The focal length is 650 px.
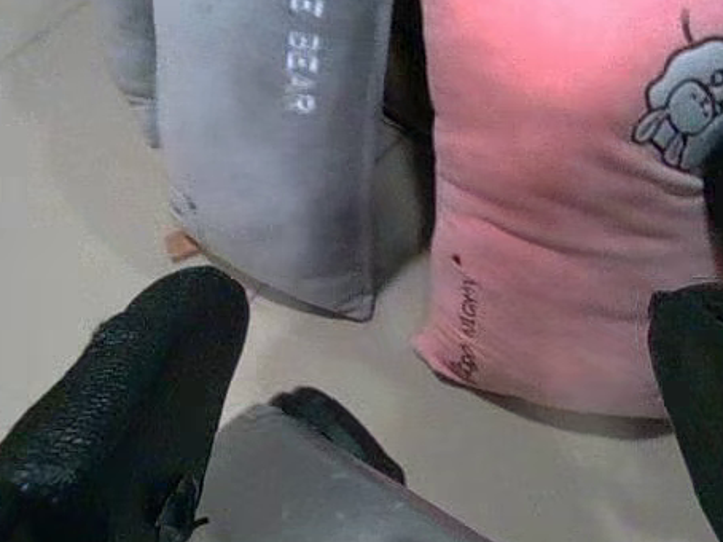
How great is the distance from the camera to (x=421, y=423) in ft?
2.010

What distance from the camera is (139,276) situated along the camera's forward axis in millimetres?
720

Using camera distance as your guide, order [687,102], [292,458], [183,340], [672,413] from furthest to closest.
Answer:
[687,102], [292,458], [672,413], [183,340]

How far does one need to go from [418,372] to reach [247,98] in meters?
0.304

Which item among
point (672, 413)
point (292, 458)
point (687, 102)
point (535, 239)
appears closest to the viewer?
point (672, 413)

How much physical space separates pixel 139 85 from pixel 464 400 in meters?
0.512

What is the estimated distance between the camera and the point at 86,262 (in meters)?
0.736

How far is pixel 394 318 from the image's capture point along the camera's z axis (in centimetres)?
66.8

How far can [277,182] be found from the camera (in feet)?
1.787

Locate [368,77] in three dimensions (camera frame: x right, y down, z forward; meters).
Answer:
(0.006, -0.147, 0.492)

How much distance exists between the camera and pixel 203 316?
0.288 feet

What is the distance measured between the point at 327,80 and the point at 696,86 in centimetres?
25.1

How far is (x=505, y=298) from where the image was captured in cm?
50.7

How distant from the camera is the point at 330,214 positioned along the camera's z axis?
0.564 meters

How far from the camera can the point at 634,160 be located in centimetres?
38.9

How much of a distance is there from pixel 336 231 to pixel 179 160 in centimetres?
15.9

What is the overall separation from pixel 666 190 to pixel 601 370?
0.571 ft

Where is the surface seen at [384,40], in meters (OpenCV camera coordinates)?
(0.018, -0.173, 0.485)

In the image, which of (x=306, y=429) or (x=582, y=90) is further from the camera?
(x=582, y=90)

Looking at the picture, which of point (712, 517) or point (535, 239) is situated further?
point (535, 239)

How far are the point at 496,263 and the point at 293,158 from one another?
0.595ft

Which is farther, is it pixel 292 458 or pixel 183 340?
pixel 292 458

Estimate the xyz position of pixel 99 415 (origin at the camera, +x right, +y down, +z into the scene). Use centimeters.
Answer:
(-2.5, 1.4, 6.5)
